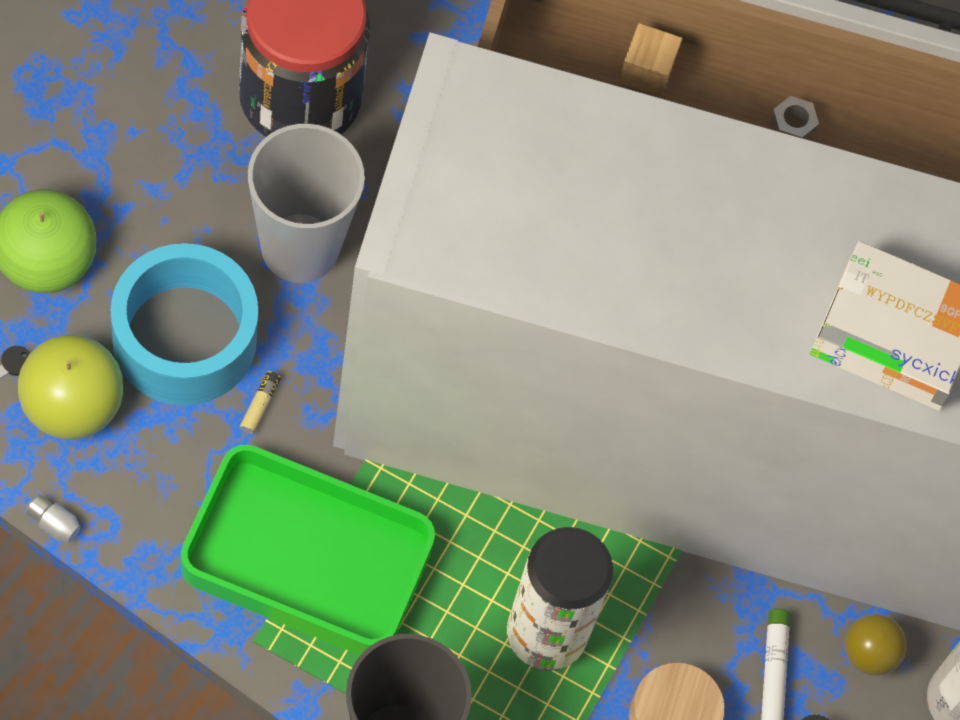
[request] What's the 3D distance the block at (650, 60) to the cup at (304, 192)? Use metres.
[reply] roughly 0.28 meters
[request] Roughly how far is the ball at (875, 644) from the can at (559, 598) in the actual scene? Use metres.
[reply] About 0.24 meters, straight-line.
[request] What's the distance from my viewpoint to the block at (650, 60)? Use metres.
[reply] Depth: 1.85 meters.
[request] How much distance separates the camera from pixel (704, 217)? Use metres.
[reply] 1.75 meters from the camera.
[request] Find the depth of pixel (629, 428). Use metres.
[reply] I'd say 1.81 meters.
